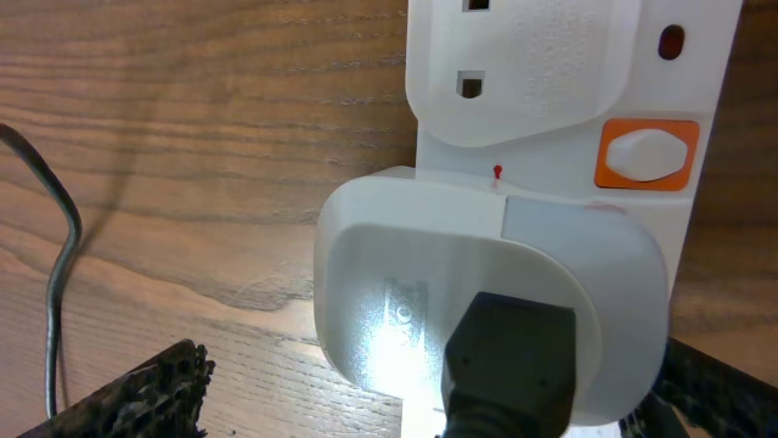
Please report the left/right offset of the white adaptor seen at column 563, row 89 from the gripper. I need it in cm. Round it. Right 4 cm.
Which vertical way does the arm shift, in its camera's picture, to aim straight at the white adaptor seen at column 563, row 89? Up.
